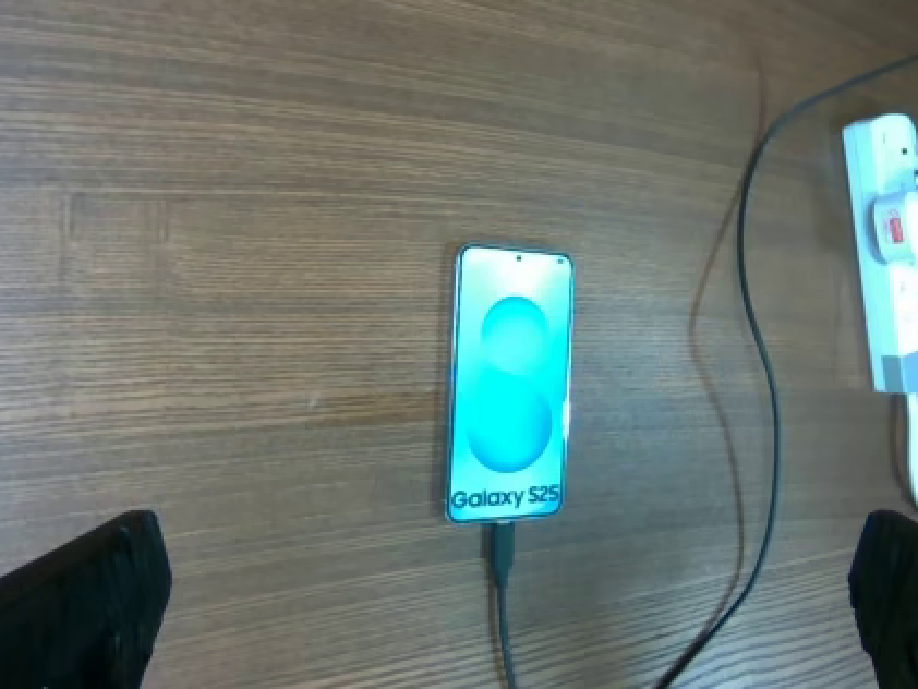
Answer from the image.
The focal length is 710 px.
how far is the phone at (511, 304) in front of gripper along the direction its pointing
10.7 in
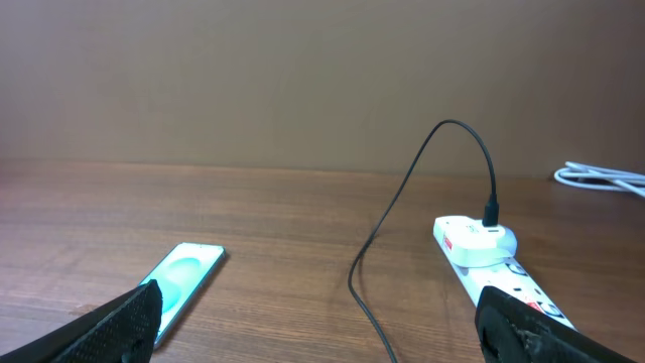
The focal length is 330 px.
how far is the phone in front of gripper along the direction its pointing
8.8 in
